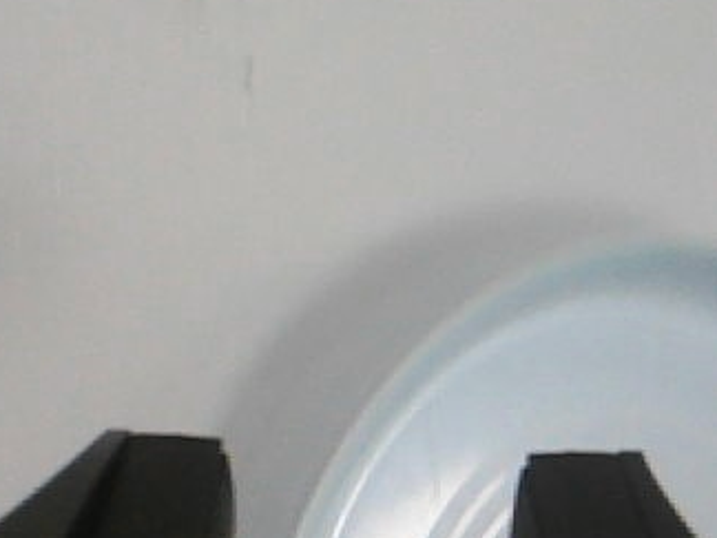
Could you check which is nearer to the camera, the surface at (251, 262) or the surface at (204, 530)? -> The surface at (204, 530).
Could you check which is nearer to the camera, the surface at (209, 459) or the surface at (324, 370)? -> The surface at (209, 459).
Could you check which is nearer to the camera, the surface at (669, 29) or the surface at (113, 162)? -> The surface at (113, 162).
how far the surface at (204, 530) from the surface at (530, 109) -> 184 mm.
